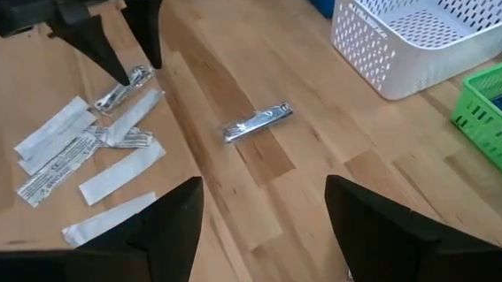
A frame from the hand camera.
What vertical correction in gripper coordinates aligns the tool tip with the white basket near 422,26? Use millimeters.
60 millimeters up
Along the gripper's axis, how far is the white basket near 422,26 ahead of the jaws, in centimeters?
Approximately 32.3 centimeters
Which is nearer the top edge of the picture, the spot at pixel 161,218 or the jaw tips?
The jaw tips
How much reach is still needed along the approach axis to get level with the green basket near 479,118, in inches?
Approximately 6.6 inches
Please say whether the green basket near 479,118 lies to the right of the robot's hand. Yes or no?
Yes
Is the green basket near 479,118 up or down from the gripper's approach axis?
Down
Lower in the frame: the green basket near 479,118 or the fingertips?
The fingertips
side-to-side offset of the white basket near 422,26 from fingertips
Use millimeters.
237 millimeters right
